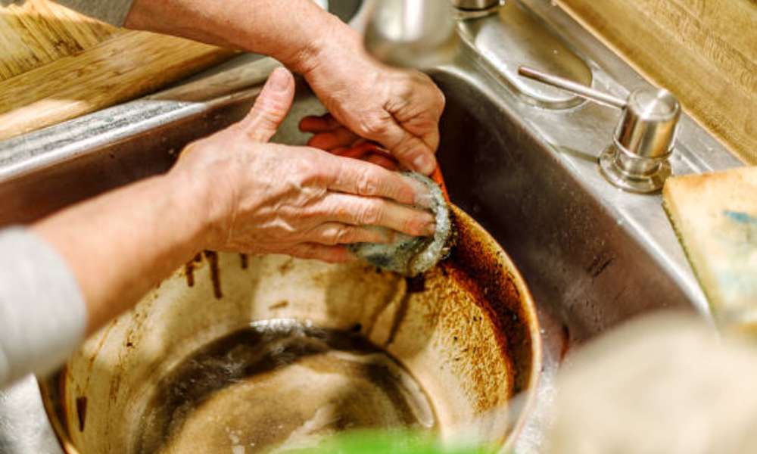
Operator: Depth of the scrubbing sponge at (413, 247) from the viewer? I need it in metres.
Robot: 0.850 metres.
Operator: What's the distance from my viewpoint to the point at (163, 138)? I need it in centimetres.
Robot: 87.4 centimetres.
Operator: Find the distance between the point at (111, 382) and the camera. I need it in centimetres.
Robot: 84.8 centimetres.
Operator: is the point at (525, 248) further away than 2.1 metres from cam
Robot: No.
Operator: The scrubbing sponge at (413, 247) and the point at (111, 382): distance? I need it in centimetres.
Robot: 25.8 centimetres.
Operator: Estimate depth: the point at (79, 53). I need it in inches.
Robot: 35.8 inches.
